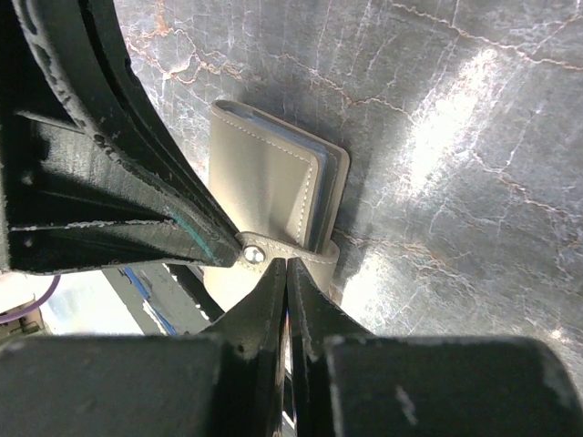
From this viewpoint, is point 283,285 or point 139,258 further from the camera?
point 139,258

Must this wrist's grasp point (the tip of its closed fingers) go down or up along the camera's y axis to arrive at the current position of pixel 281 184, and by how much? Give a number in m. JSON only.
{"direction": "up", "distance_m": 0.031}

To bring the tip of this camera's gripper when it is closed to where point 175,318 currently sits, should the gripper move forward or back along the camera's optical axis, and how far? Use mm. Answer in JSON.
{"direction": "forward", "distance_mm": 177}

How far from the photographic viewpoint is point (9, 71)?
8.5cm

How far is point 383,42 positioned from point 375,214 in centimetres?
6.2

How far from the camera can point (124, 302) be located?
39.9cm

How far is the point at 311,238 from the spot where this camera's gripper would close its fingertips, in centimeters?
1.4

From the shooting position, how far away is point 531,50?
10.4 centimetres

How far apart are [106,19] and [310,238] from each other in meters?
0.096

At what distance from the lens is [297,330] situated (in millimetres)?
81

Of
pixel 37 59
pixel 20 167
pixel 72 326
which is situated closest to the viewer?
pixel 37 59

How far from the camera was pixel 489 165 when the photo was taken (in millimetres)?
119

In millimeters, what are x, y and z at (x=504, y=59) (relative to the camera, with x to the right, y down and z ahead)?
(59, -44, 109)

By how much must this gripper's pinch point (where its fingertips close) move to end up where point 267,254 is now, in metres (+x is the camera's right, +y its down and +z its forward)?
(-0.008, -0.003, 0.012)

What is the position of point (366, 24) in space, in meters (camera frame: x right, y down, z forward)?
(0.026, -0.067, 0.135)

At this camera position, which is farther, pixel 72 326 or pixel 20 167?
pixel 72 326

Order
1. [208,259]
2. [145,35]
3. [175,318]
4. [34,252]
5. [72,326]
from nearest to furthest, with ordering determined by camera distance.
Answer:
[34,252] < [208,259] < [145,35] < [175,318] < [72,326]

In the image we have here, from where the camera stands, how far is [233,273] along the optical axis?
21.1 cm

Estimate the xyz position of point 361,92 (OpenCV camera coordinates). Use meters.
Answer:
(0.026, -0.046, 0.144)

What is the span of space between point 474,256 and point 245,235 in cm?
8.4

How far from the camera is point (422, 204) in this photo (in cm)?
13.9

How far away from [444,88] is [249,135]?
7.3 cm

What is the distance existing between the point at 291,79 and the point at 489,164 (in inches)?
3.44

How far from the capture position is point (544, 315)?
0.120 meters

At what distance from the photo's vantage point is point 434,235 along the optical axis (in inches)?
5.45

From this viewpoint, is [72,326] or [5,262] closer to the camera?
[5,262]

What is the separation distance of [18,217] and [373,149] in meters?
0.118
